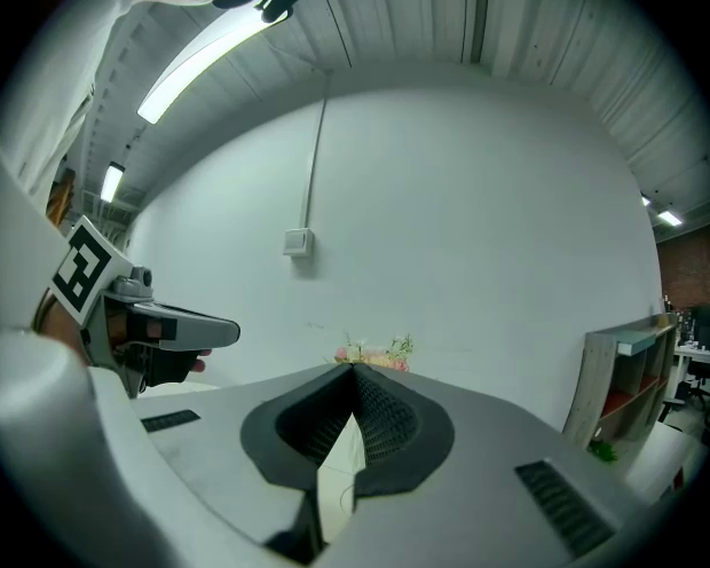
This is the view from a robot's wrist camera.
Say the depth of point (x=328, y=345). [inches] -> 20.3 inches.
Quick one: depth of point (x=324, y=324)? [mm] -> 525 millimetres.
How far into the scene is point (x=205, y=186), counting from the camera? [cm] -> 79.9 centimetres.
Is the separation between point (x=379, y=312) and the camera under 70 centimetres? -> Yep.
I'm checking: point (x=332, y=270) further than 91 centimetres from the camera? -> Nope.
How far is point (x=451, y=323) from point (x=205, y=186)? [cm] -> 144.8 centimetres.
